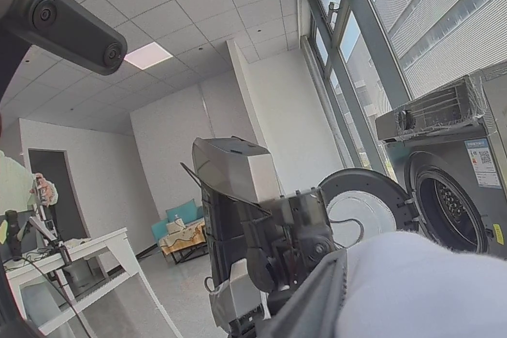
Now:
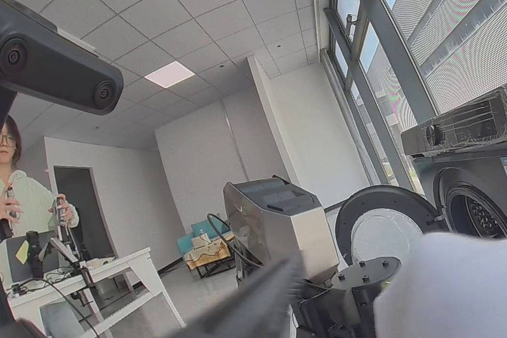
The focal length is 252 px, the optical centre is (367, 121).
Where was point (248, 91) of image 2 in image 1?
[226, 75]
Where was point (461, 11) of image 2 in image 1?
[441, 5]
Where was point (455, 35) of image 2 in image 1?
[436, 29]
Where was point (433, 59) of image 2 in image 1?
[414, 52]
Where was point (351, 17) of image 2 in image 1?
[333, 5]
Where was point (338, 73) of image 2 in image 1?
[318, 60]
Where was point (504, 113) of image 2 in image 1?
[468, 99]
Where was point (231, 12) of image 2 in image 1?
out of view
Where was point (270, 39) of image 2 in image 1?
[251, 24]
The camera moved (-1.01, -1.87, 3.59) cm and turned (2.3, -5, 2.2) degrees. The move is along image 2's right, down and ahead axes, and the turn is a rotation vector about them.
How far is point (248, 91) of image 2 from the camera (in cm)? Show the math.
In image 1: (226, 75)
Lens distortion: too large to triangulate
Estimated depth ≈ 547.0 cm
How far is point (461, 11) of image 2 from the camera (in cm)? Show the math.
In image 1: (441, 5)
Lens distortion: too large to triangulate
Estimated depth ≈ 118.5 cm
